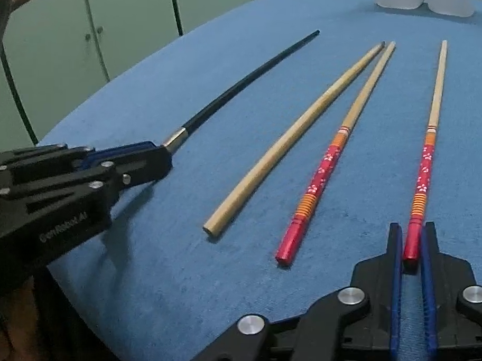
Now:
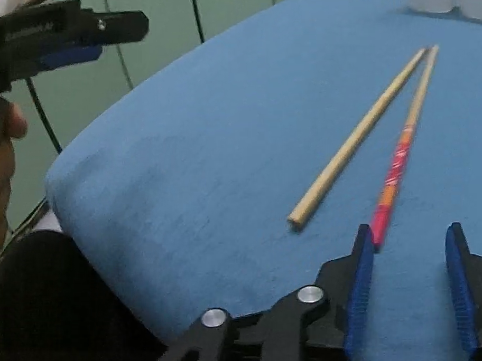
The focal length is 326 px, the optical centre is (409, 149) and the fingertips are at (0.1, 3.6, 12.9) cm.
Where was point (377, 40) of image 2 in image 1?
[333, 37]
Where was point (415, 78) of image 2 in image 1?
[363, 76]
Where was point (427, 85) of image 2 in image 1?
[375, 84]
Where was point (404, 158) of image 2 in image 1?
[331, 162]
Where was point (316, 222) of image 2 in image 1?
[232, 233]
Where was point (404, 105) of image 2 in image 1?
[345, 105]
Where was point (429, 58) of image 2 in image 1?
[383, 55]
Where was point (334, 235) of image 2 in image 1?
[246, 247]
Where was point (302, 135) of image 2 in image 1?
[234, 139]
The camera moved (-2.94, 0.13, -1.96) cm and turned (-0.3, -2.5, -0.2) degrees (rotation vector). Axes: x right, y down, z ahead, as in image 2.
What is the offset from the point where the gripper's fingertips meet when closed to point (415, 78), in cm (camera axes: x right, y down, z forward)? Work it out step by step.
Same point in image 1: (363, 76)
Lens distortion: small
Corrected for the turn = (363, 76) rotated by (0.3, 2.5, 0.2) degrees = (378, 74)
Parallax in x = 378 - 415 = -37 px
Pixels from centre = 378 - 409 = -31 px
Depth = (focal length * move right - pixels from centre * move ahead) / parallax = (326 * (-2.94) - (-31) * (-1.96)) / (-37) = (-958.44 - 60.76) / (-37) = -1019.2 / (-37) = 27.5 cm
Right of the camera = (x - centre x) * depth / focal length = (415 - 409) * 27.5 / 326 = 0.5 cm
Down from the camera = (y - centre y) * depth / focal length = (78 - 149) * 27.5 / 326 = -6.0 cm
From the fingertips = (right, down, depth) - fingertips = (0.5, -6.0, 27.5) - (0.1, 3.6, 12.9) = (0.4, -9.6, 14.6) cm
Would the fingertips close on that exact spot? no
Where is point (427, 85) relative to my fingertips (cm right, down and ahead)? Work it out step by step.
Same point in image 1: (375, 84)
Lens distortion: small
Corrected for the turn = (375, 84) rotated by (0.3, 2.5, 0.2) degrees = (390, 82)
Parallax in x = 390 - 427 = -37 px
Pixels from centre = 390 - 409 = -19 px
Depth = (focal length * move right - pixels from centre * move ahead) / parallax = (326 * (-2.94) - (-19) * (-1.96)) / (-37) = (-958.44 - 37.24) / (-37) = -995.68 / (-37) = 26.9 cm
Right of the camera ≈ 1.6 cm
Down from the camera ≈ -5.4 cm
From the fingertips = (right, down, depth) - fingertips = (1.6, -5.4, 26.9) - (0.1, 3.6, 12.9) = (1.5, -9.0, 14.0) cm
Would the fingertips close on that exact spot? no
